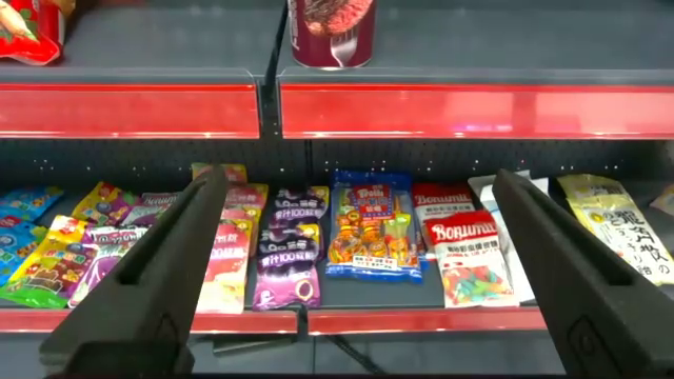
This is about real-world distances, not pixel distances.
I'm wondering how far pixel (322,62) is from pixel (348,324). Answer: 17.5 inches.
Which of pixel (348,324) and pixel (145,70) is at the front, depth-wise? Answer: Pixel (145,70).
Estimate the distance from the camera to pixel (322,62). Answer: 10.1 inches.
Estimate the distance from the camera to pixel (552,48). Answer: 11.6 inches.
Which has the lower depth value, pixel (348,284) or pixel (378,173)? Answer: Pixel (348,284).
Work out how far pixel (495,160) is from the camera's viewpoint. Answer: 29.0 inches.
